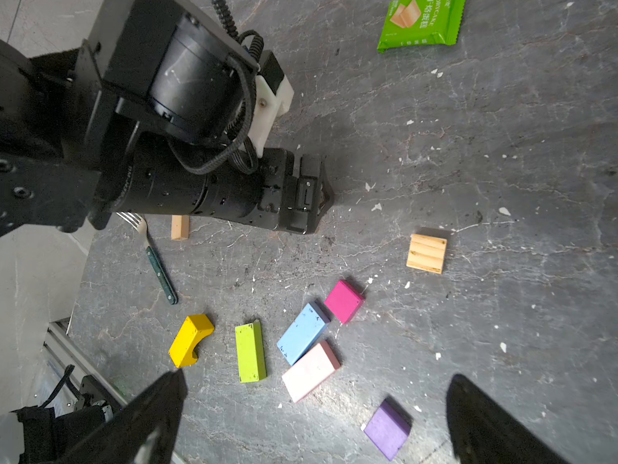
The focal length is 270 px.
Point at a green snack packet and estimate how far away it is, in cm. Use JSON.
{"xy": [423, 21], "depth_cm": 27.7}
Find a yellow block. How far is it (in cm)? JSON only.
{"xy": [198, 327], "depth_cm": 35.2}
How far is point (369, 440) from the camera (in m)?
0.252
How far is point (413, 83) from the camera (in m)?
0.288
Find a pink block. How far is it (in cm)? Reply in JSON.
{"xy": [316, 367], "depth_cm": 27.3}
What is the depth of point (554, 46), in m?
0.232
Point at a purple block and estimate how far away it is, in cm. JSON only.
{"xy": [388, 428], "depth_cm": 23.3}
